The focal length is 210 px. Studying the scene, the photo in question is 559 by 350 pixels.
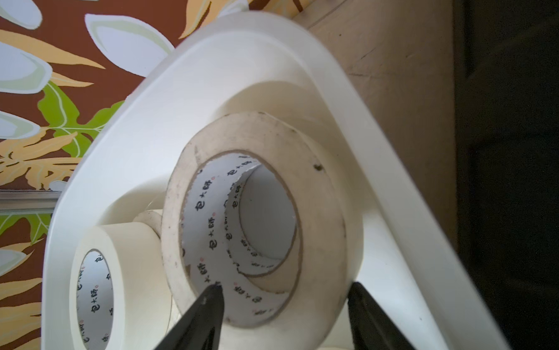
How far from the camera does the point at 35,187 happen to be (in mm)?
442

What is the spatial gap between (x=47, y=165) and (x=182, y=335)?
485 millimetres

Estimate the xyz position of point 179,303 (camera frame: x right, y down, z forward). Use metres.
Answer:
(-0.055, 0.066, 0.118)

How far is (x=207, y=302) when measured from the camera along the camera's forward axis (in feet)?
0.269

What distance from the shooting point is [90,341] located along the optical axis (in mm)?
191

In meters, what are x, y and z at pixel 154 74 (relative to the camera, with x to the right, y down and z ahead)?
(-0.076, -0.057, 0.130)

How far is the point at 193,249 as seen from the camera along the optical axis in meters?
0.124

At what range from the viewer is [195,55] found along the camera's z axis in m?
0.113

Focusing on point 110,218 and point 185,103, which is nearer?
point 185,103

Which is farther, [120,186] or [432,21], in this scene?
[120,186]

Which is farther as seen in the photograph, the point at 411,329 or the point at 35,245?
the point at 35,245

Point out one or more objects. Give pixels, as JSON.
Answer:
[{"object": "top roll", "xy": [322, 215]}]

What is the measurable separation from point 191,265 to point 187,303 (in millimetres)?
18

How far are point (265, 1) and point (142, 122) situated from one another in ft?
0.488

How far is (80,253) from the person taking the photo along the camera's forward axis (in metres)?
0.208

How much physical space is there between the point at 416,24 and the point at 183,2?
0.603 feet

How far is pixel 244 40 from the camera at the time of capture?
0.095 m

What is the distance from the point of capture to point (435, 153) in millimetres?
122
